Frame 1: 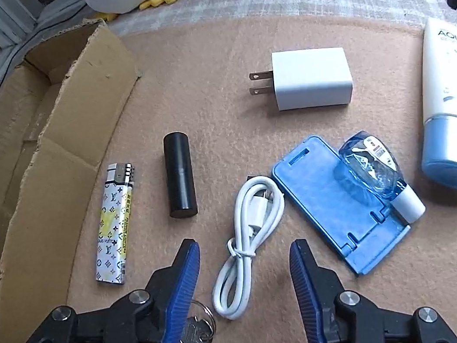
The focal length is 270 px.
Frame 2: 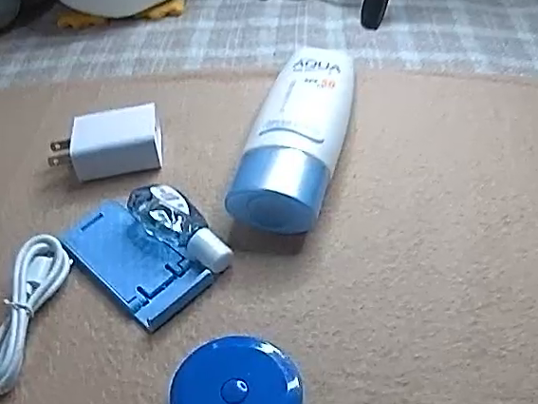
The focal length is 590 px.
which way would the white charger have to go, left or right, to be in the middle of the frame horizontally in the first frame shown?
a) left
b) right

a)

